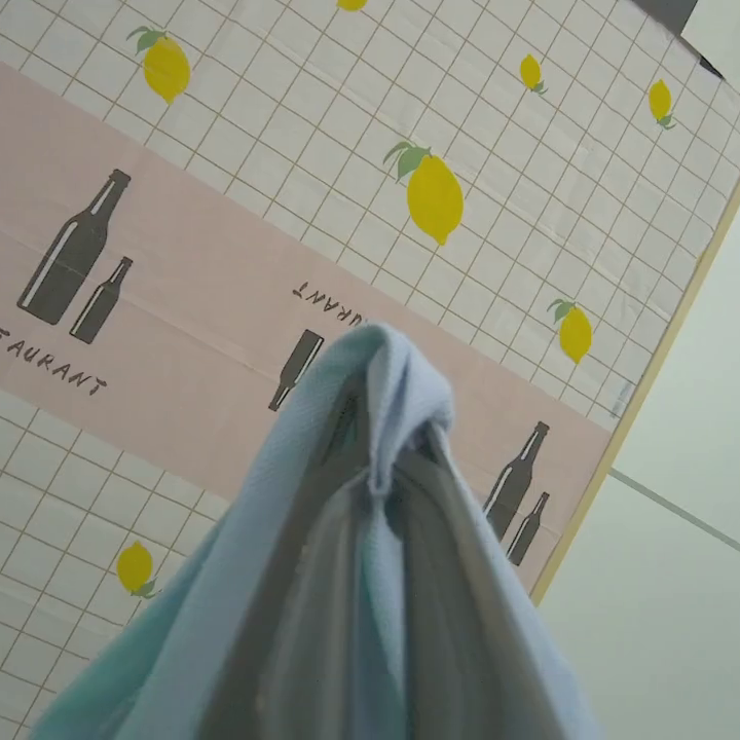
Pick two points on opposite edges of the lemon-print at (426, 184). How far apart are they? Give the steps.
True span ≈ 12.1 cm
Endpoints: (406, 142), (450, 232)
Span in the image = √((450 − 406)² + (232 − 142)²) = 100 px
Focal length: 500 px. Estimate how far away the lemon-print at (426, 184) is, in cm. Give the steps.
Depth = focal length × true span / span in the image = 500 × 12.1 / 100 = 60.5 cm
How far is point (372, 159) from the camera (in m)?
0.60
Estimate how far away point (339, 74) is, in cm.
58.8
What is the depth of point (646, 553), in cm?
70.4
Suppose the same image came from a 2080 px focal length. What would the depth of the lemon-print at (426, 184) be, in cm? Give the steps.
Depth = focal length × true span / span in the image = 2080 × 12.1 / 100 = 251.7 cm
